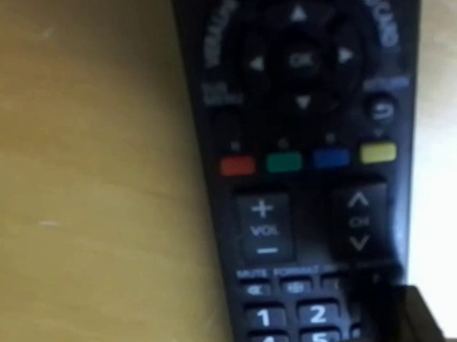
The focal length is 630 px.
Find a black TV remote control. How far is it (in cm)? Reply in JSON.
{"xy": [298, 16], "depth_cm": 12.8}
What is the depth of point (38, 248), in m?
0.184
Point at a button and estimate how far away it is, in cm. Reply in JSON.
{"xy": [264, 208], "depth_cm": 15.6}
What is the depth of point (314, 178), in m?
0.150
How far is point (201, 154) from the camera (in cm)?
15.0
